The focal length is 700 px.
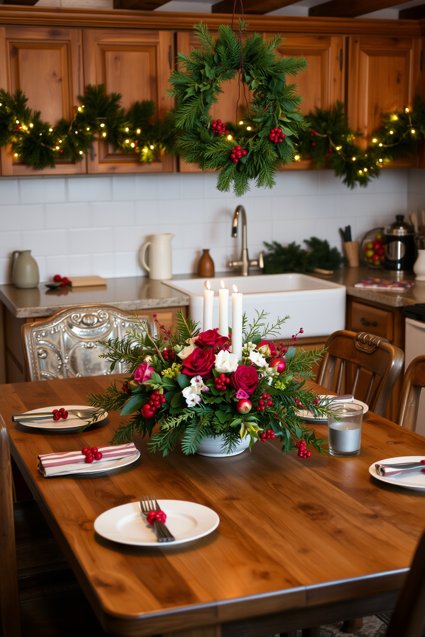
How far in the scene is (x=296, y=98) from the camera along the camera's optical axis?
2.13 metres

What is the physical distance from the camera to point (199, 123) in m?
2.16

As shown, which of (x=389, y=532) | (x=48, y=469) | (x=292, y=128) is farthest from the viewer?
(x=292, y=128)

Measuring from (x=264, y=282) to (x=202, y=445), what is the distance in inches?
89.5

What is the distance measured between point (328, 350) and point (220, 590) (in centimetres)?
140

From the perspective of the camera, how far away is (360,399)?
11.1ft

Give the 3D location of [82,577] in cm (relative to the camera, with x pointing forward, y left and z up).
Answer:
(113, 21, -42)

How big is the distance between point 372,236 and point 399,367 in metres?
2.25

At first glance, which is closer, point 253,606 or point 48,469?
point 253,606

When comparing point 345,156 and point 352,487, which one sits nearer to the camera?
point 352,487

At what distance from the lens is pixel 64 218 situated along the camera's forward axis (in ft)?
11.8

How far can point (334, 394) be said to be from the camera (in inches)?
80.6

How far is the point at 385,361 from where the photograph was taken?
82.0 inches

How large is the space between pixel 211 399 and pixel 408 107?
2768 mm

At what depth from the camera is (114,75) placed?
3229 mm

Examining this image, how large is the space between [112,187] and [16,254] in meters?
0.61

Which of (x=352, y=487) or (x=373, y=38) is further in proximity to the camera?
(x=373, y=38)

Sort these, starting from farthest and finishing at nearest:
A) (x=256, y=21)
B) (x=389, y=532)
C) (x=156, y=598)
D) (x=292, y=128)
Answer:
(x=256, y=21) > (x=292, y=128) > (x=389, y=532) > (x=156, y=598)

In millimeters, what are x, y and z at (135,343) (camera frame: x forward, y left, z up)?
(2799, 309, -102)

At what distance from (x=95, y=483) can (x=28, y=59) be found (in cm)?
229

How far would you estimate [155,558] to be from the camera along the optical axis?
115 cm

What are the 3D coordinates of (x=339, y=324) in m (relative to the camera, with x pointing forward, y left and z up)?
(3.40, -0.62, -0.03)

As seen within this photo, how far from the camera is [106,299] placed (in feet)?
10.4
